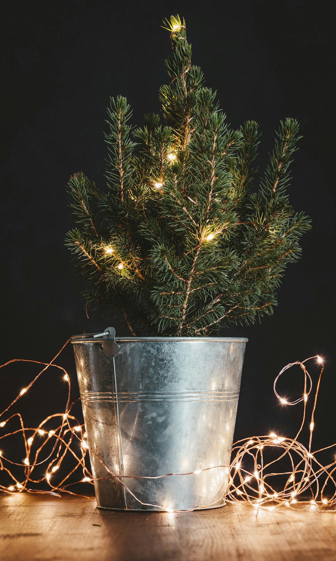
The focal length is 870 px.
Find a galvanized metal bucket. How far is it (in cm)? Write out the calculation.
Pixel: (159, 417)
Edge pixels: (154, 338), (164, 508)
Size in the image = √((164 - 154)² + (508 - 338)²) = 170 px
Actual size ≈ 16.1 cm
Distance from the camera = focal length × actual size / size in the image = 870 × 16.1 / 170 = 82.4 cm
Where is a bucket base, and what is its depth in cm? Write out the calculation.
Pixel: (159, 510)
Edge pixels: (96, 508), (224, 505)
Size in the image = √((224 - 96)² + (508 - 505)²) = 128 px
Actual size ≈ 12.0 cm
Distance from the camera = focal length × actual size / size in the image = 870 × 12.0 / 128 = 81.6 cm
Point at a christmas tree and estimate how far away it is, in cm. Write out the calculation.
Pixel: (186, 213)
Edge pixels: (177, 334), (183, 20)
Size in the image = √((183 - 177)² + (334 - 20)²) = 314 px
Actual size ≈ 30.8 cm
Distance from the camera = focal length × actual size / size in the image = 870 × 30.8 / 314 = 85.3 cm
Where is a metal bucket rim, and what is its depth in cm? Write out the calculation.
Pixel: (157, 340)
Edge pixels: (71, 338), (248, 340)
Size in the image = √((248 - 71)² + (340 - 338)²) = 177 px
Actual size ≈ 17.1 cm
Distance from the camera = focal length × actual size / size in the image = 870 × 17.1 / 177 = 84.1 cm
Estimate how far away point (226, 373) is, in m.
0.854
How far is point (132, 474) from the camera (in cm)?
82.0
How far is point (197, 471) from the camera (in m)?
0.824
